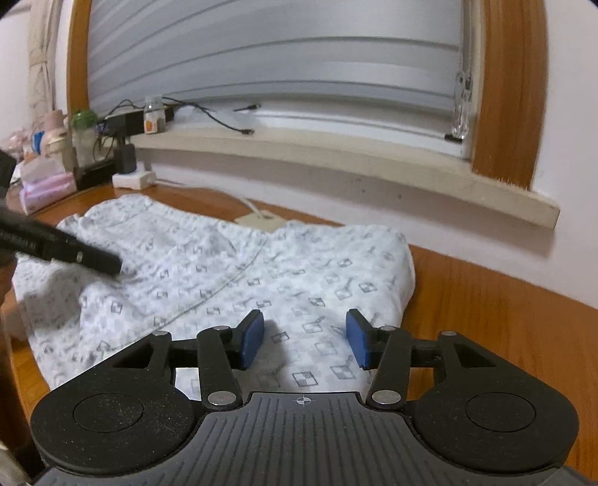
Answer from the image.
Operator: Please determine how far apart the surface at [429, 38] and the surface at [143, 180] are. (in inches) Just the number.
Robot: 23.5
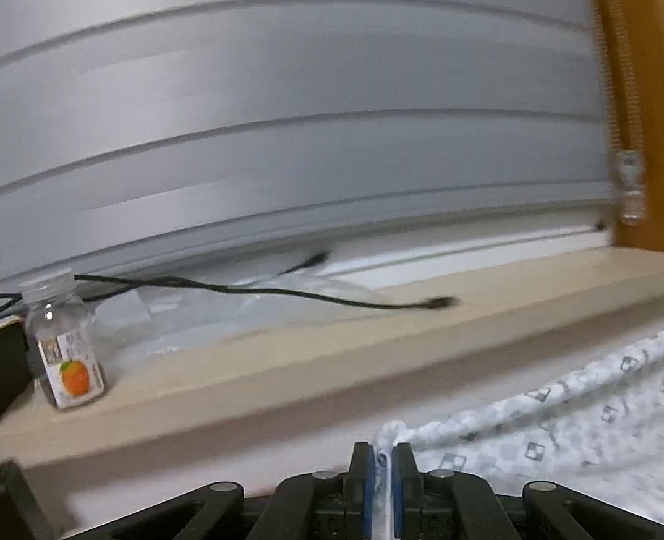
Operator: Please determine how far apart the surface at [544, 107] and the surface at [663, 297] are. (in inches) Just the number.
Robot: 10.2
